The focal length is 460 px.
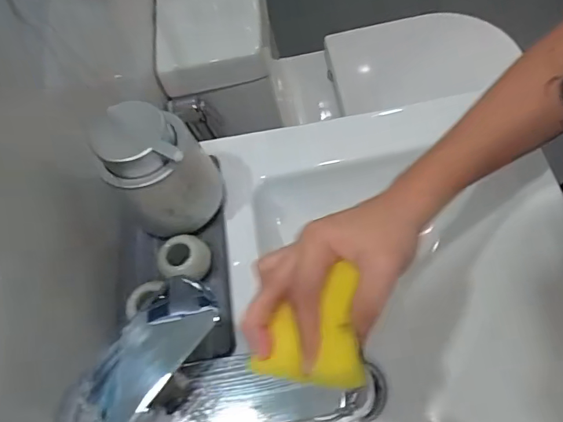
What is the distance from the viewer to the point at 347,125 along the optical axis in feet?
1.686

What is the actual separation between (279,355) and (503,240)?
281mm

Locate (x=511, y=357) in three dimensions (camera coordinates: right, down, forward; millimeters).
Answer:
(216, 137, 414)

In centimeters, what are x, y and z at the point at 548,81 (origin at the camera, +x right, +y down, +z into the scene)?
(19.7, -9.5, 31.1)

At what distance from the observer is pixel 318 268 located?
27.8cm

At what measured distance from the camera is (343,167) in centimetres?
49.4

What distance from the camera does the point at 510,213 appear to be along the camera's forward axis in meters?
0.439

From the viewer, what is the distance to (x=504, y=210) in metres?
0.442

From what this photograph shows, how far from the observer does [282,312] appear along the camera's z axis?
0.944 feet

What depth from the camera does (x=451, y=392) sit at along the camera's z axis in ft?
1.402

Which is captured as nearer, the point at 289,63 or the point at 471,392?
the point at 471,392

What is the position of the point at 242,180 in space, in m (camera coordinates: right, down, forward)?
(-0.039, -0.033, 0.497)

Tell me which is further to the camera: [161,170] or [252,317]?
[161,170]

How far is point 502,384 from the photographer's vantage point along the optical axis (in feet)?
1.356

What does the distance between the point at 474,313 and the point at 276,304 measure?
244mm

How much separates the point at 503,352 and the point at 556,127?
21.9 cm

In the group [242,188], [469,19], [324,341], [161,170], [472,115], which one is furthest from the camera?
[469,19]

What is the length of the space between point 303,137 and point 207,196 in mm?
128

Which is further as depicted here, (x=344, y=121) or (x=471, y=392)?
(x=344, y=121)

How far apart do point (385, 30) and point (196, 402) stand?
42.57 inches

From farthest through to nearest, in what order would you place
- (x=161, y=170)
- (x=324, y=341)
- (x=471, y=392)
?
(x=471, y=392), (x=161, y=170), (x=324, y=341)

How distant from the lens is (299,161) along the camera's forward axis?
50.4 centimetres
